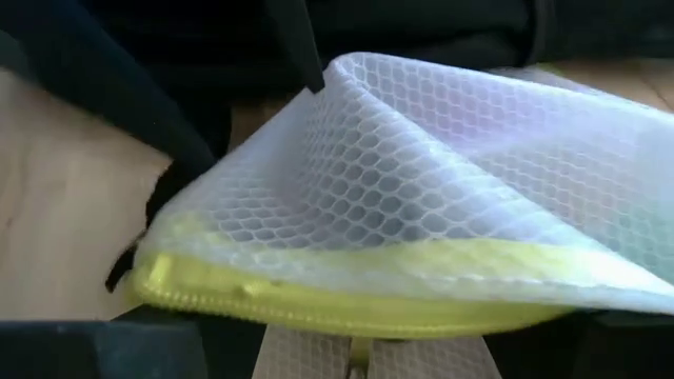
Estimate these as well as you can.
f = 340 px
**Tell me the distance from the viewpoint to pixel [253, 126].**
It's roughly 6.3 in from the lens.

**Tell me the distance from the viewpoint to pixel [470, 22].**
It's roughly 6.0 in from the lens.

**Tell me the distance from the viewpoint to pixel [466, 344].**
It's roughly 4.6 in from the lens.

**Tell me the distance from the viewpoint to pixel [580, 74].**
It's roughly 7.3 in from the lens.

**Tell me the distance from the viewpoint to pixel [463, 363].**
It's roughly 4.5 in from the lens.

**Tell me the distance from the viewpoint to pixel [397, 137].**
It's roughly 2.9 in from the lens.

